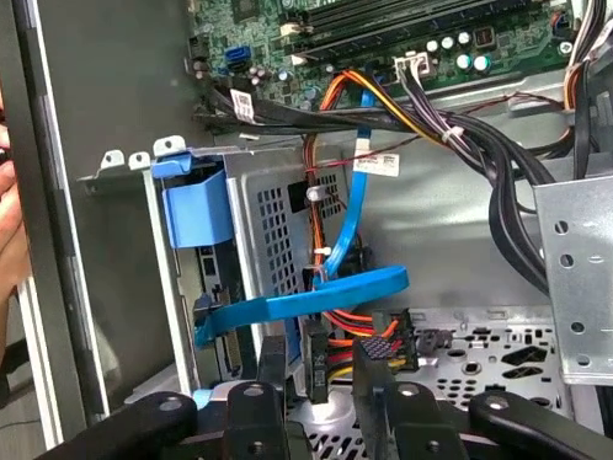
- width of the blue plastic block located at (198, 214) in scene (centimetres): 2.8
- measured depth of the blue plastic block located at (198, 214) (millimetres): 207
